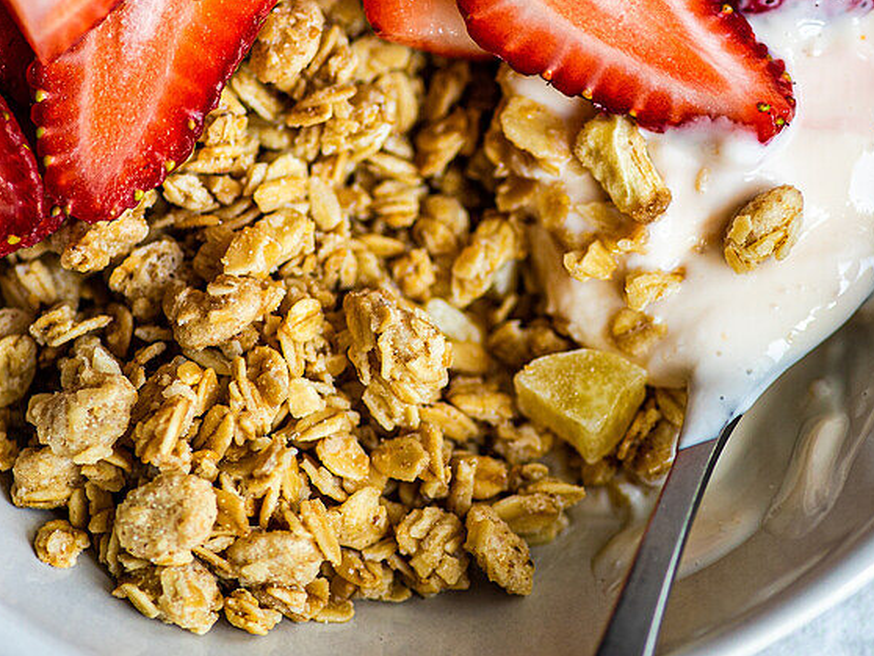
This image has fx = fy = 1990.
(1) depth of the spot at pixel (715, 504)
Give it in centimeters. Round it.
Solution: Approximately 23 centimeters.
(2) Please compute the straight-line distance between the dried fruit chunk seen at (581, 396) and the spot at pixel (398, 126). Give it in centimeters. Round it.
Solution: Approximately 4 centimeters.
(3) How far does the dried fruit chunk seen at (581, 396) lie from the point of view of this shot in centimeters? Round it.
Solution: I'd estimate 23 centimeters.
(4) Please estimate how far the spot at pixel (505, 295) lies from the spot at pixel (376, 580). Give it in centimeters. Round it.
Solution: Just about 4 centimeters.
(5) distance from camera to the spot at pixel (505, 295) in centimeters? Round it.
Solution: Its depth is about 24 centimeters.
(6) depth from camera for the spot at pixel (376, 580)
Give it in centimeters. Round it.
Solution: That's 22 centimeters.
